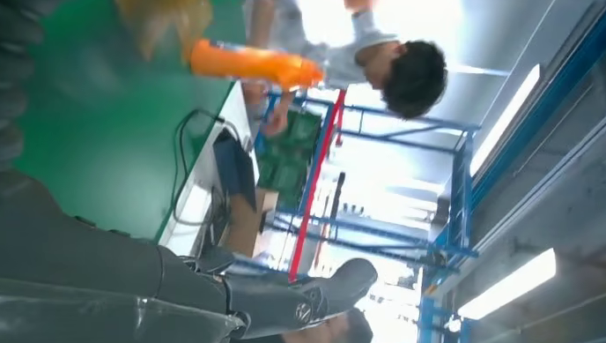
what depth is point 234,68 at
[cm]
I'd say 79 centimetres.
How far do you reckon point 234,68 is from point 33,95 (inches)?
roughly 16 inches
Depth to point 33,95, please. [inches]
Point 33,95 sits about 17 inches away.
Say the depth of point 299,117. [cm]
I'd say 307 centimetres.
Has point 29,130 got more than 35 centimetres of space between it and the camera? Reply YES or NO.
YES
